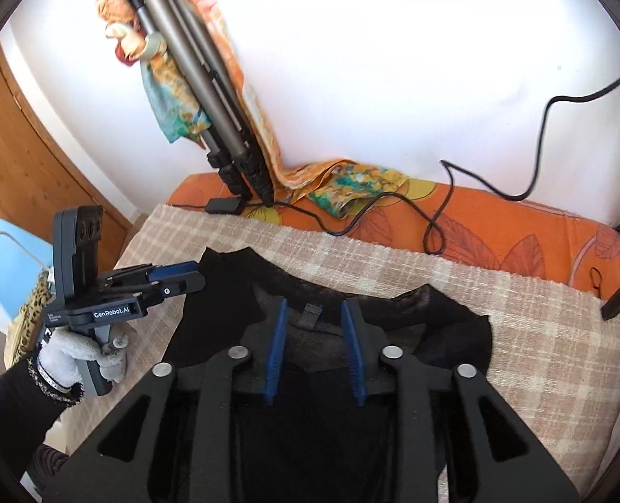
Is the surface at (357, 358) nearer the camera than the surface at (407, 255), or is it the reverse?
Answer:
The surface at (357, 358)
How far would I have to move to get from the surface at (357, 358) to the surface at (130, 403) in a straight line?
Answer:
About 73 mm
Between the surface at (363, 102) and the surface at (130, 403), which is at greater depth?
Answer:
The surface at (363, 102)
